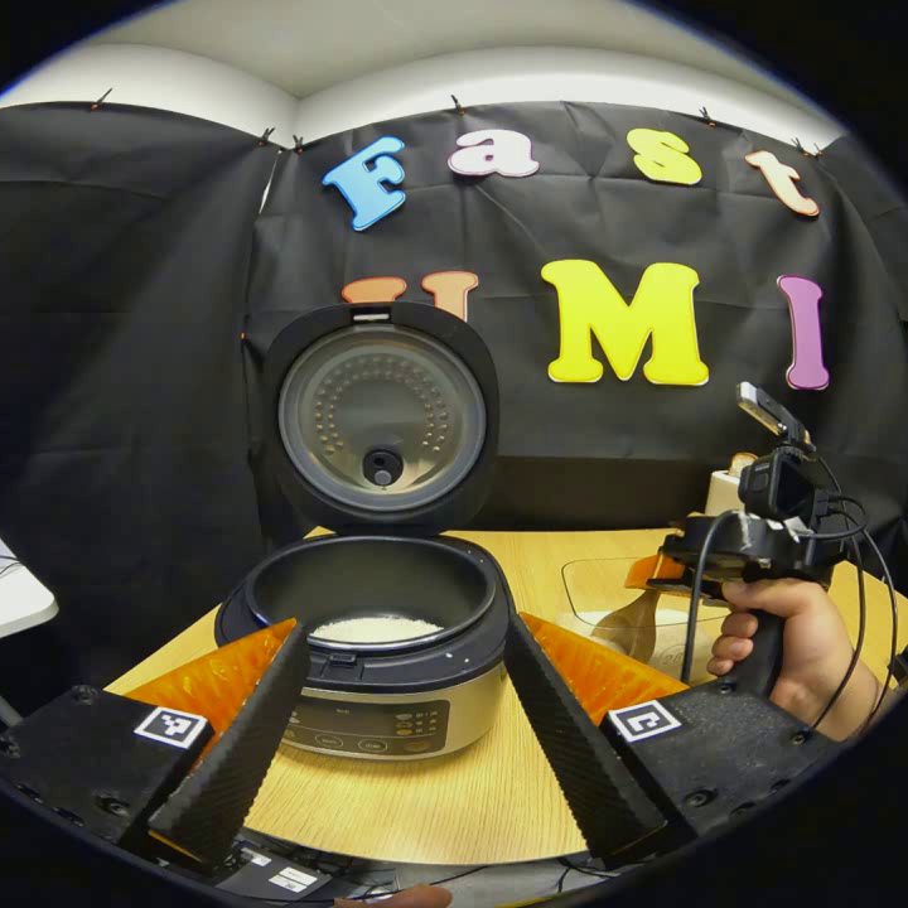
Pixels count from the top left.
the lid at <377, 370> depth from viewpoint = 13.1 inches
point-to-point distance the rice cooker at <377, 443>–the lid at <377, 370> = 3.1 inches
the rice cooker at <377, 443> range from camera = 14.5 inches
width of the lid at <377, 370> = 7.9 inches
